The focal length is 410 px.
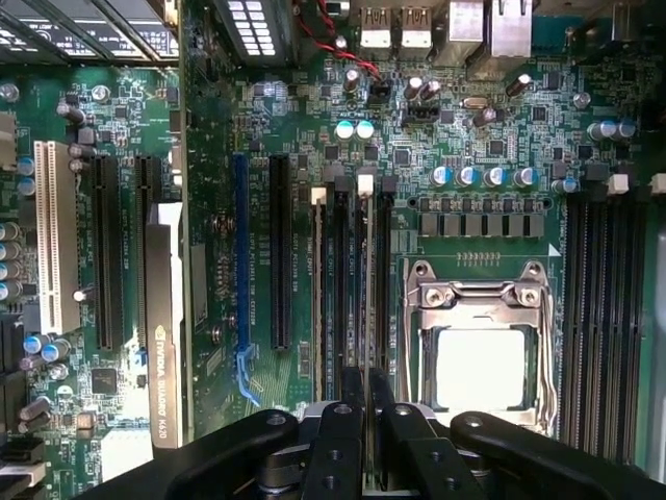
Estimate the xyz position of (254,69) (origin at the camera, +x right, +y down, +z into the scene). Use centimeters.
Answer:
(-3.7, -8.7, 19.2)

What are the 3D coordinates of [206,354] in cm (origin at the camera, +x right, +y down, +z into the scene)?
(-4.4, 3.5, 14.2)

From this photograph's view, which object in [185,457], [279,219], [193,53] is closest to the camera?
[185,457]

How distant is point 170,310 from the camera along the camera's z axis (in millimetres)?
127

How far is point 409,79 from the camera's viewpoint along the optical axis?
0.193 m

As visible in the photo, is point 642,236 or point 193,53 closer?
point 193,53

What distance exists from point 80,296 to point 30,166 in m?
0.063

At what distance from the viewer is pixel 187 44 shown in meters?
0.124

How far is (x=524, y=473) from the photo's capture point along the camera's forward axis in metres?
0.087

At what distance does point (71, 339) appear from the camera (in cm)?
19.7

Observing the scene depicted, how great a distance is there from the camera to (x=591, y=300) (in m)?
0.198

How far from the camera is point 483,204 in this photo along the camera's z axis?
0.646 ft

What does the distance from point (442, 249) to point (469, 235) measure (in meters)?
0.014

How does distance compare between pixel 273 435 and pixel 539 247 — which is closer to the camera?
pixel 273 435

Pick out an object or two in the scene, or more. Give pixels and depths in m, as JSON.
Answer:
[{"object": "small white clip", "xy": [364, 186], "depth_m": 0.177}, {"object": "processor socket", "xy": [479, 354], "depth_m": 0.194}]

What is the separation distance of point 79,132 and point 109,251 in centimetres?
5.7

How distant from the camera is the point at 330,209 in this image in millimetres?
190

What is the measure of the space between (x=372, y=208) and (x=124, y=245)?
0.389 feet
